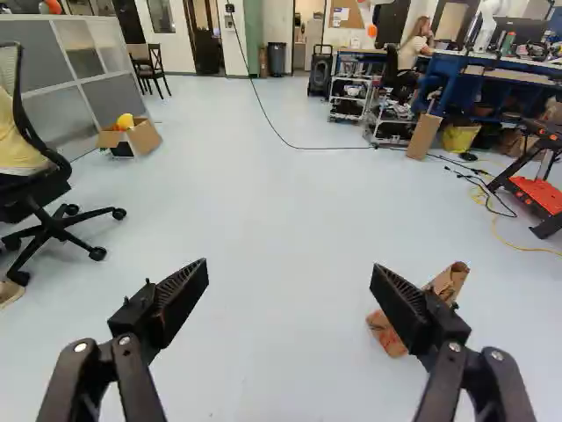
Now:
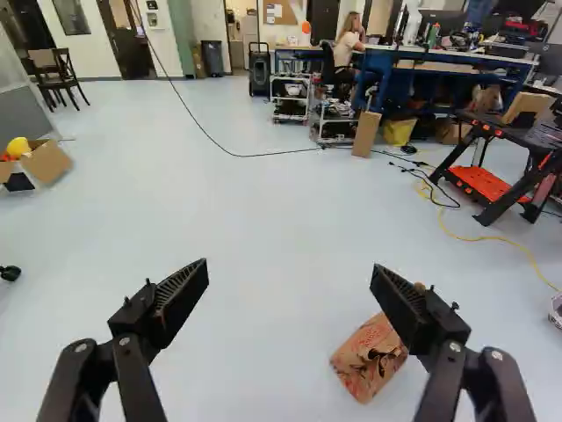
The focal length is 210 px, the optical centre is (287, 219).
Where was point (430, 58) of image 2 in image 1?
[502, 66]
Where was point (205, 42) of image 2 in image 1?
[271, 44]
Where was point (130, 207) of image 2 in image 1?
[206, 179]
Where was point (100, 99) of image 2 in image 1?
[180, 91]
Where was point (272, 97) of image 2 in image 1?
[331, 96]
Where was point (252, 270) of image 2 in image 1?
[303, 241]
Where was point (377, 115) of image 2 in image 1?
[437, 119]
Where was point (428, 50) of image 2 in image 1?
[501, 58]
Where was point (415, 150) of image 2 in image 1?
[475, 158]
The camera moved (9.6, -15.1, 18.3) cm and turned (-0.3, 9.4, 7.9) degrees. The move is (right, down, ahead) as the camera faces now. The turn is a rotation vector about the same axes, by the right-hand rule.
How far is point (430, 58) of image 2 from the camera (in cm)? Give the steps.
In image 1: (502, 66)
Lens distortion: too large to triangulate
Depth by eye ~ 200.7 cm
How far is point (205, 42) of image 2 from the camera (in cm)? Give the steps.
In image 1: (271, 44)
Lens distortion: small
With the camera's turn undone = (271, 44) rotated by (0.3, -9.4, -7.9) degrees = (210, 42)
Shift in x = 210 - 205 = 5 px, too small to triangulate
Depth by eye ~ 551.7 cm
